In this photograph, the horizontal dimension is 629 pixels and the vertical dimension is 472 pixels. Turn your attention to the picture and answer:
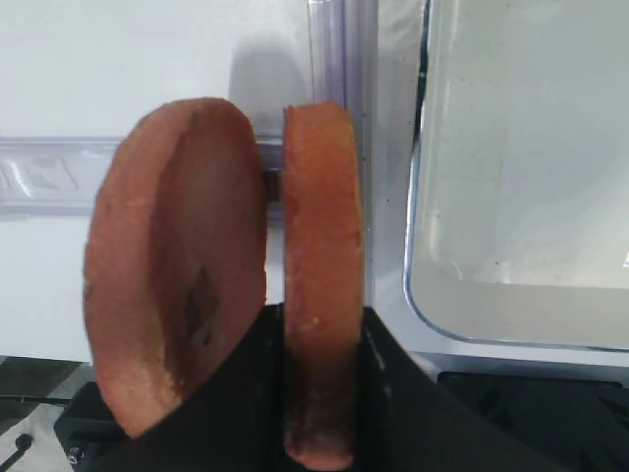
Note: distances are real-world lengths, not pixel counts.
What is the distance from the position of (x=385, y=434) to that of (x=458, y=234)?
0.424 feet

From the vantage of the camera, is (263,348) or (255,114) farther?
(255,114)

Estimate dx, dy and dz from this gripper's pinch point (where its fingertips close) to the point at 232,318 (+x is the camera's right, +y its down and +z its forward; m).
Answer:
(-0.025, 0.002, 0.019)

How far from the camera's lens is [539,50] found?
150 mm

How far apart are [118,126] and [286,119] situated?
0.09 metres

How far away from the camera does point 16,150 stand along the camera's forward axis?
7.69 inches

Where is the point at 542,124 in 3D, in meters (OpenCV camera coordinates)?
(0.076, -0.030, 0.162)

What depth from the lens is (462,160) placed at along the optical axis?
0.17 meters

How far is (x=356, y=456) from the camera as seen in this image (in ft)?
0.34

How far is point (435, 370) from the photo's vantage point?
53.1 cm

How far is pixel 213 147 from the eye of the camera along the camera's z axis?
0.13 metres

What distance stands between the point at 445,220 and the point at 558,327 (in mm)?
58

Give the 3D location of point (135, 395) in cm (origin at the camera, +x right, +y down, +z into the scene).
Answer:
(-3.8, 3.9, 10.3)

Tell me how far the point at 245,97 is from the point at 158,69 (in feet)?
0.10

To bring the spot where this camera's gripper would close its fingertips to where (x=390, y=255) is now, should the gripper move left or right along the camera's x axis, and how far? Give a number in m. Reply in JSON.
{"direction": "right", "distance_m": 0.030}

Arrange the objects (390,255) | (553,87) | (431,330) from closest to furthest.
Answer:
(553,87) → (390,255) → (431,330)

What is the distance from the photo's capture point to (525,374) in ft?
1.69

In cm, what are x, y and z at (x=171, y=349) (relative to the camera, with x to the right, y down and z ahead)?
(-3.0, 2.9, 10.2)

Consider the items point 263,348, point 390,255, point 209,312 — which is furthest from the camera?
point 390,255

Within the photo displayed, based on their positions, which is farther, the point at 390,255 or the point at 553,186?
the point at 390,255

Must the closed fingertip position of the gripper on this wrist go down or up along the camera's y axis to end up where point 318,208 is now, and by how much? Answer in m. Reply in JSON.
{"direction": "up", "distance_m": 0.029}

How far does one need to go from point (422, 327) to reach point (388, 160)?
8.5cm

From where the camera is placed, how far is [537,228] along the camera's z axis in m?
0.18

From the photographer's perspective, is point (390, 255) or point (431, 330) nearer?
point (390, 255)

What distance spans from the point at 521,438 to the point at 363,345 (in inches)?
15.56

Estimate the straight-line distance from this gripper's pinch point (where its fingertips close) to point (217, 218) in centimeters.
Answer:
3.9

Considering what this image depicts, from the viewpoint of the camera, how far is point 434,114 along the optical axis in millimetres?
164
